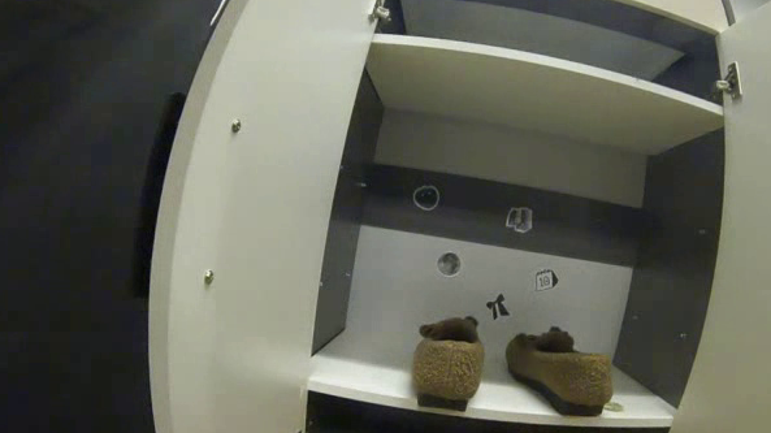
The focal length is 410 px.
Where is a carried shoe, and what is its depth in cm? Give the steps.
Position in the image: (447, 364)
Opposite edges: (414, 357), (483, 365)
Apparent size = √((483 − 414)² + (365 − 357)²) = 69 px
Physical size ≈ 7.4 cm
Distance from the camera = focal length × physical size / apparent size = 410 × 7.4 / 69 = 44.0 cm
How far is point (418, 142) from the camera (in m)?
0.701
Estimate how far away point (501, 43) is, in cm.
62.6
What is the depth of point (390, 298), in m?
0.705
